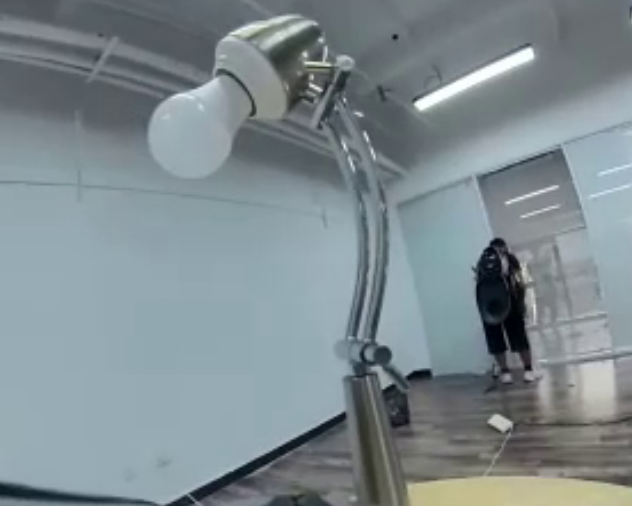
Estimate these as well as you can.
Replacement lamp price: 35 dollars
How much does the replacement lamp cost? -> The replacement lamp costs 35 dollars.
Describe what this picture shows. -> A metal lamp with a bare white bulb stands in the foreground of a mostly empty room, with a person in dark clothes near a glass wall in the background.
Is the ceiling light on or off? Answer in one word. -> On
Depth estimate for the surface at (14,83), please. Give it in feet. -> 6.3 feet
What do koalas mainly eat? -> Koalas mainly eat eucalyptus leaves.
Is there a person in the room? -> Yes, near the glass wall.
